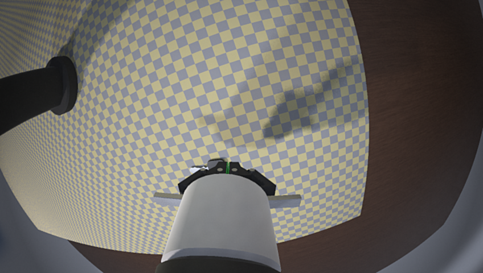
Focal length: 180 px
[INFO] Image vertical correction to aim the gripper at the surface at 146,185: Down
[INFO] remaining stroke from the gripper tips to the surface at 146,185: 35 mm
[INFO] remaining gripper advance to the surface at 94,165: 37 mm
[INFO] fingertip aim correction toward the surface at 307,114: Right 86 mm; up 46 mm
